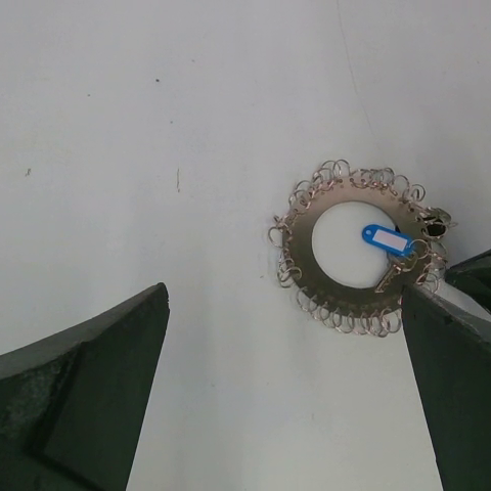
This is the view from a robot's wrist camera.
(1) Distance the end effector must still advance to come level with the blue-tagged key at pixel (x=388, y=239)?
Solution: Roughly 16.3 centimetres.
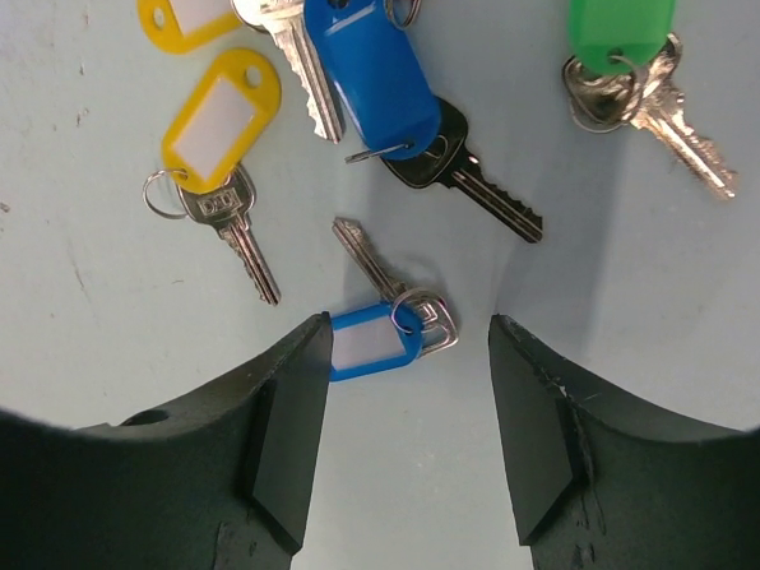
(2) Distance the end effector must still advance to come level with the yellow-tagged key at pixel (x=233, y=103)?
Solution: Roughly 4.5 centimetres.
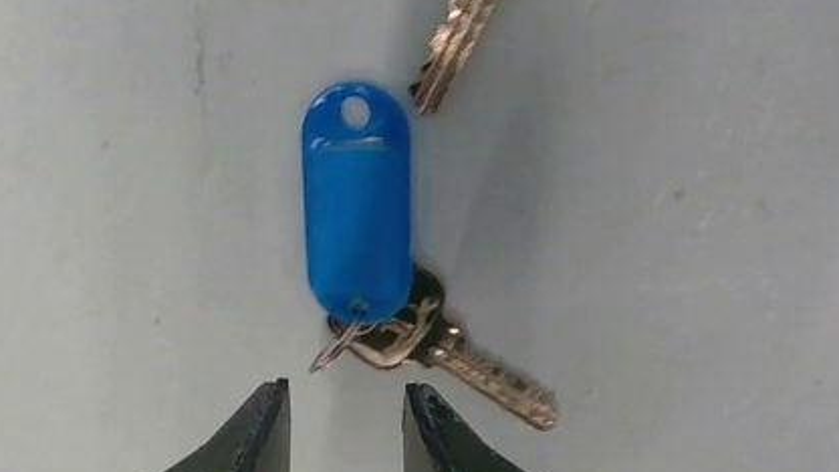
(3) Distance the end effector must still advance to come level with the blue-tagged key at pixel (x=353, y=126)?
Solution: Roughly 4.2 centimetres.
